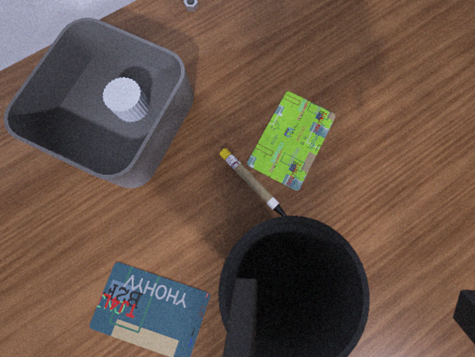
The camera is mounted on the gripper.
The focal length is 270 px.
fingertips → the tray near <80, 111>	27.7cm
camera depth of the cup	20.2cm
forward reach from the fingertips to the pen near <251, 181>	14.2cm
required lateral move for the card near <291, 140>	left
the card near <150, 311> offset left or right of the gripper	12.8cm left
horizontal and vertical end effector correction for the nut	11.7cm left, 16.6cm up
